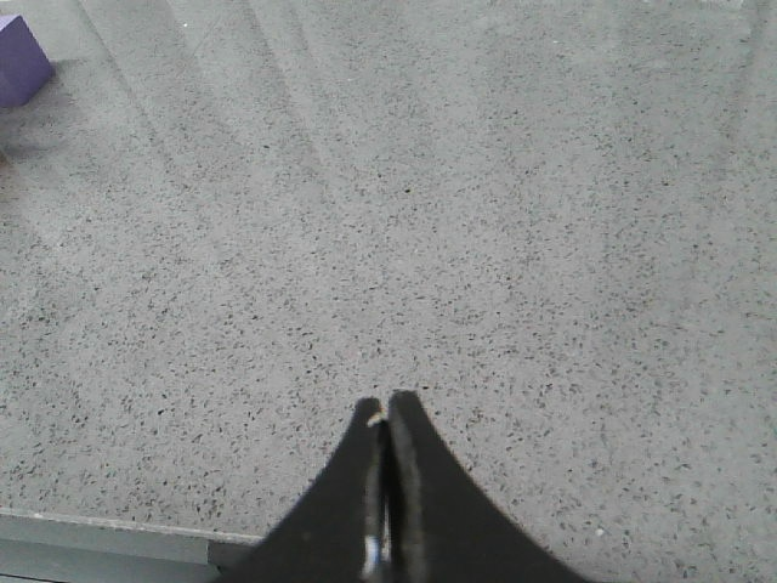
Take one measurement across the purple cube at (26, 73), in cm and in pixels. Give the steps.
Real span ≈ 7.0 cm
Opposite edges: (26, 27), (26, 102)
Span in pixels = 102 − 27 = 75 px
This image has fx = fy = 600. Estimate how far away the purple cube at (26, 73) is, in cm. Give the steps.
Depth = focal length × real span / span in pixels = 600 × 7.0 / 75 = 56.0 cm
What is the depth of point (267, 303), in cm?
33.3
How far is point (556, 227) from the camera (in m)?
0.33
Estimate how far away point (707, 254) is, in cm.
30.0
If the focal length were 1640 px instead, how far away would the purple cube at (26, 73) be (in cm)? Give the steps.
Depth = focal length × real span / span in pixels = 1640 × 7.0 / 75 = 153.1 cm
